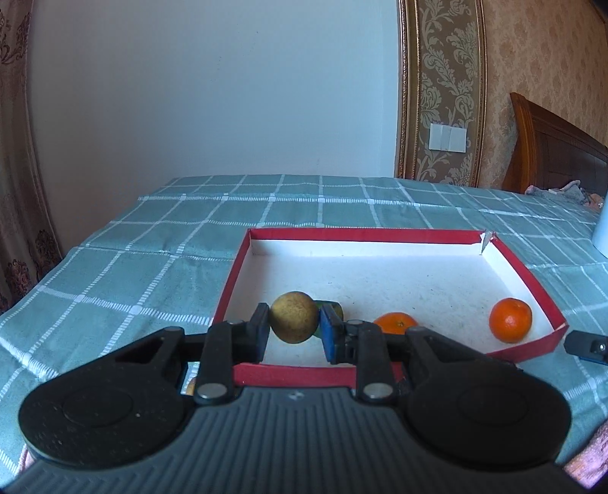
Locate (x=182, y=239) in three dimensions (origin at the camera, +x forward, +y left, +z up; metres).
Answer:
(0.380, 0.160, 0.002)

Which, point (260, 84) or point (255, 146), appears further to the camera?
point (255, 146)

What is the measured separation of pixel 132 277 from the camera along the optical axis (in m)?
0.30

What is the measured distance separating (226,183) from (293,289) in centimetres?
42.0

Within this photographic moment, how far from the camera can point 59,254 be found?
798mm

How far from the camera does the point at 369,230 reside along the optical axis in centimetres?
33.0

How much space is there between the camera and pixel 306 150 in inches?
33.20

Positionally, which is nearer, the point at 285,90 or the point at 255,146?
the point at 285,90

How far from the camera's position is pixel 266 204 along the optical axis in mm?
502

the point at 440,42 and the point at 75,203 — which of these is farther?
the point at 75,203

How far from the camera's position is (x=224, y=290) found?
0.23m

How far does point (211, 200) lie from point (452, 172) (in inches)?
32.95

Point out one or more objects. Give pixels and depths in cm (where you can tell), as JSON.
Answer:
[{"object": "green fruit", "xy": [329, 306]}, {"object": "red tray", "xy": [524, 281], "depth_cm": 24.4}]

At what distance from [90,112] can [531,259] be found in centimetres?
115.0

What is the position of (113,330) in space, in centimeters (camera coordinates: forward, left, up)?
(22.1, 17.4, -8.5)

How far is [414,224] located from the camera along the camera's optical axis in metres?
0.43

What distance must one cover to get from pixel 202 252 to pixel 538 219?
0.68 meters

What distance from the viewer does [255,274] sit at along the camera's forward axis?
301 mm
